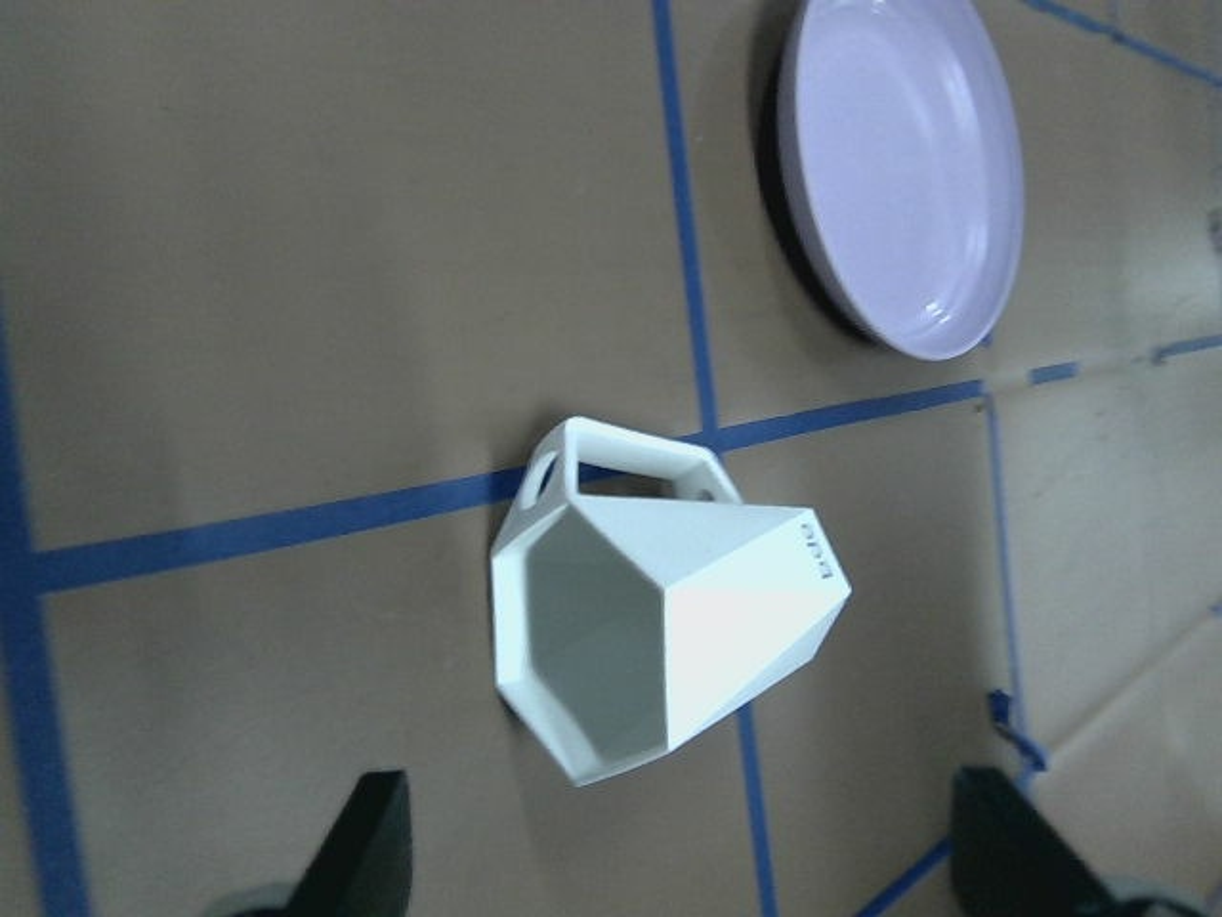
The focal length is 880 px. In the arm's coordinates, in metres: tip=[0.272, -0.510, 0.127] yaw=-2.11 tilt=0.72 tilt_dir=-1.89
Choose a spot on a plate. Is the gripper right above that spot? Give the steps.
Plate: pixel (898, 132)
Where the gripper would land: (372, 671)
Offset right in the picture ~ 0.278 m
Offset up in the picture ~ 0.233 m
Picture right, in the arm's axes = (cos(yaw), sin(yaw)) = (cos(-2.11), sin(-2.11)) = (-0.513, -0.858)
Picture up, in the arm's axes = (-sin(yaw), cos(yaw)) = (0.858, -0.513)
Move = offset right * picture right + offset up * picture up = 0.278 * (-0.513, -0.858) + 0.233 * (0.858, -0.513) = (0.057, -0.358) m
Goal = tip + move = (0.272, -0.510) + (0.057, -0.358) = (0.329, -0.868) m
Distance to move = sqrt(0.057**2 + (-0.358)**2) = 0.363 m
Lined up (within 0.02 m)? 0.363 >= 0.02, so no
